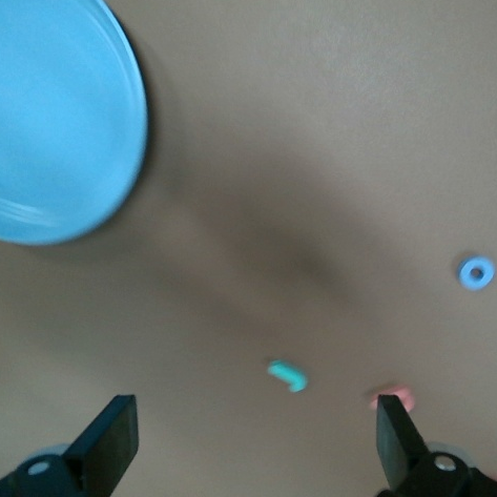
Along the gripper's pointing direction, the blue plate at (39, 108) lies ahead of the fingertips by 14.6 centimetres.
Measured sideways from the fingers, the position of the blue plate at (39, 108) is 16.9 centimetres left.
In my own camera frame, to point at the blue plate at (39, 108) I have to go up.
